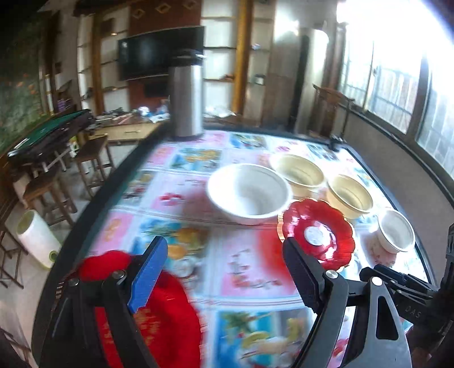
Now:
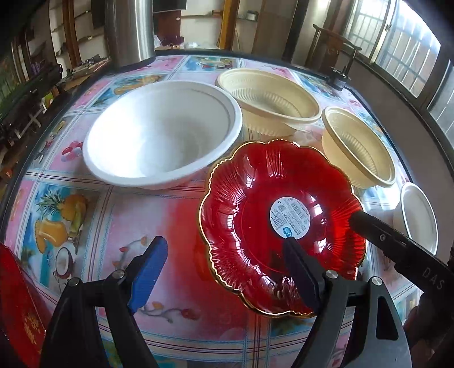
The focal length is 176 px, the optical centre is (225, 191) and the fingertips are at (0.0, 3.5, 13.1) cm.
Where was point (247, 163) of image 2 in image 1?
[294, 211]
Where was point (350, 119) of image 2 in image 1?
[345, 179]
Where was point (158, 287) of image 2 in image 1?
[258, 271]
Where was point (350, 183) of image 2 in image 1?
[344, 217]
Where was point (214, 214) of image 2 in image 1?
[284, 234]
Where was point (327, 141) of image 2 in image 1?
[330, 196]
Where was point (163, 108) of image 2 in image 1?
[242, 180]
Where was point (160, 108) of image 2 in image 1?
[240, 180]
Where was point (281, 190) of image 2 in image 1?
[309, 223]
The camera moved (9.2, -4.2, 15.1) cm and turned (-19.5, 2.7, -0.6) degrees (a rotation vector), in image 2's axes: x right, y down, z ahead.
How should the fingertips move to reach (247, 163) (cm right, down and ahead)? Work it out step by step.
Same point in image 1: (294, 211)
Lens distortion: too large to triangulate
Estimated depth ≈ 15.5 cm
Right of the camera = (x − centre x) × depth ÷ focal length = (247 − 225) × 15.5 ÷ 176 = 1.9 cm
Down from the camera = (y − centre y) × depth ÷ focal length = (163 − 191) × 15.5 ÷ 176 = -2.5 cm
From the fingertips = (right, down, depth) − fingertips = (1.9, -2.5, 15.5) − (0.0, 3.5, 13.1) = (1.9, -6.0, 2.4) cm
Between the fingers? no
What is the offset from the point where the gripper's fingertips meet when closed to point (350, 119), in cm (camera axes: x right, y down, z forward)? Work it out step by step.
Same point in image 1: (345, 179)
Lens distortion: too large to triangulate
Estimated depth ≈ 21.2 cm
Right of the camera ≈ 20.4 cm
Down from the camera ≈ -11.7 cm
From the fingertips = (right, down, depth) − fingertips = (20.4, -11.7, 21.2) − (0.0, 3.5, 13.1) = (20.4, -15.2, 8.1) cm
Between the fingers? no
